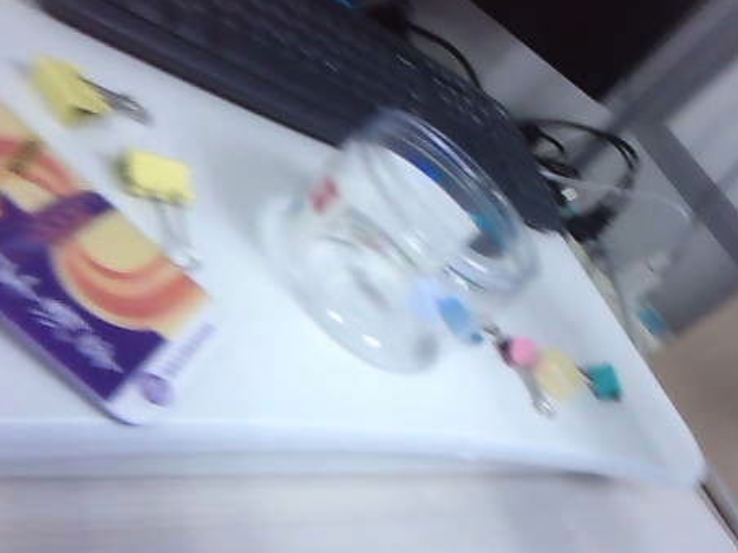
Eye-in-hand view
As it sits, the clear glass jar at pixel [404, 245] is 6.4cm tall.
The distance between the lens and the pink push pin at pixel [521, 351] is 41.7cm.
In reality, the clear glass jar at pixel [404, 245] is 9.3cm wide.
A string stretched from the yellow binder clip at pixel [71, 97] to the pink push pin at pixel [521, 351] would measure 25.5cm.
